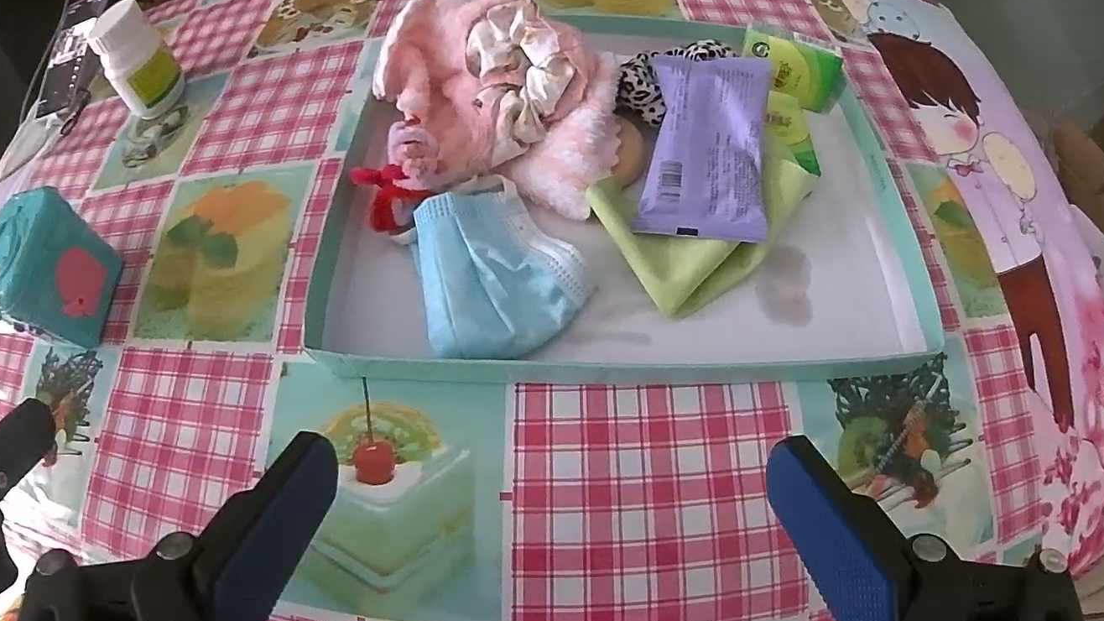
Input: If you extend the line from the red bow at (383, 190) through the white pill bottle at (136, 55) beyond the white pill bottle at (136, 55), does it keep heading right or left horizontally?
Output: Left
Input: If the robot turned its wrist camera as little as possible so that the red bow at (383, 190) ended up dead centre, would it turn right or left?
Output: Left
